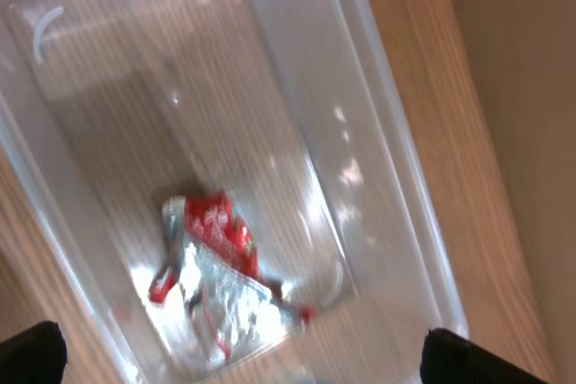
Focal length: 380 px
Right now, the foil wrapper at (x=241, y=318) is 19.9 centimeters from the gripper tips.
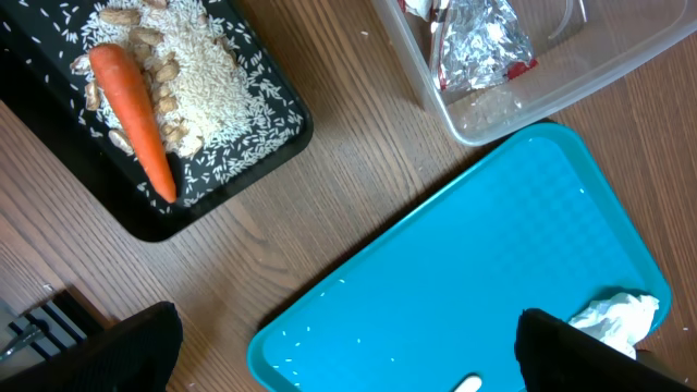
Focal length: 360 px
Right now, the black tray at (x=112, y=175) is 30.5 centimeters from the gripper tips.
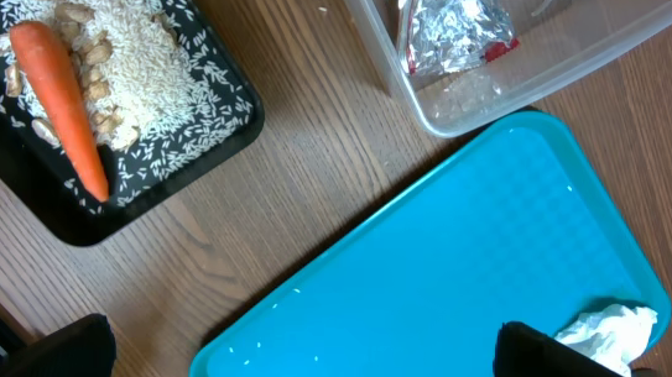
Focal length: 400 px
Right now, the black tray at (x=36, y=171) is 30.7 centimeters from the gripper tips.
